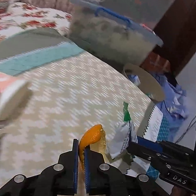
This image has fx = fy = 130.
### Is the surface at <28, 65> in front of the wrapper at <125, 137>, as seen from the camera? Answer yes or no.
No.

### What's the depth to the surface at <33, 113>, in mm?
~191 mm.

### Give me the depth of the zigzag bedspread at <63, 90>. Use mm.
~260 mm.

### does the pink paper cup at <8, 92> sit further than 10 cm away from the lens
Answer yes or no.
Yes.

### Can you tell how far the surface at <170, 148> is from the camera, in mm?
~184 mm.

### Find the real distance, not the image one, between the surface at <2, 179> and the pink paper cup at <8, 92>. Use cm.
~12.6 cm.

